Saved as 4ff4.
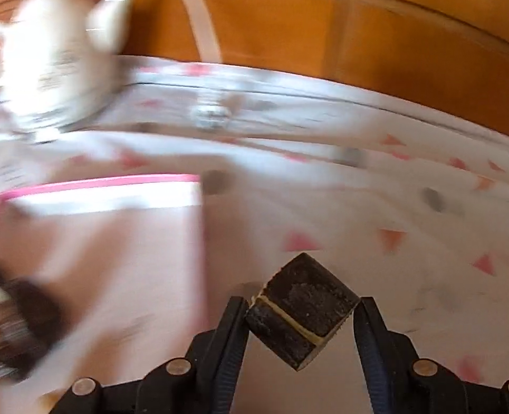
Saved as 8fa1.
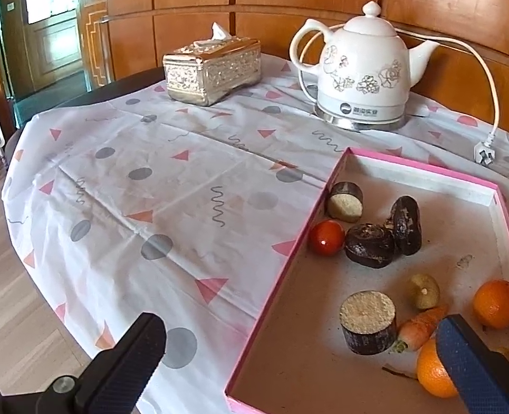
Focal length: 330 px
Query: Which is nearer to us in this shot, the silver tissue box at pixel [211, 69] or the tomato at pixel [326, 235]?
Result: The tomato.
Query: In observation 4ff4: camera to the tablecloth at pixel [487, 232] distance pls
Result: ~272mm.
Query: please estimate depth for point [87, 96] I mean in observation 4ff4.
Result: ~334mm.
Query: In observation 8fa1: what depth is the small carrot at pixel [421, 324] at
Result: ~180mm.
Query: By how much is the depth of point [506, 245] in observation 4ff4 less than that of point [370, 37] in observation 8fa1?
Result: 138mm.
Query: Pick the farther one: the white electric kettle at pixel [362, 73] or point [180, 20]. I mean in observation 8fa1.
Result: Point [180, 20].
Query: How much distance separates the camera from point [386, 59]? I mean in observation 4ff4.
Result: ~368mm.
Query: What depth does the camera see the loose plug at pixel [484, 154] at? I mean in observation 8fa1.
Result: ~378mm.
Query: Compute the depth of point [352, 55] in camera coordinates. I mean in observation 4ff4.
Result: ~377mm.
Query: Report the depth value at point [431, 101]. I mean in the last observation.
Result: ~495mm.
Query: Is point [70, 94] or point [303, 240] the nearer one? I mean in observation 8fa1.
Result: Point [303, 240].
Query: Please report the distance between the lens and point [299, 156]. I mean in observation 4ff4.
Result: ~301mm.
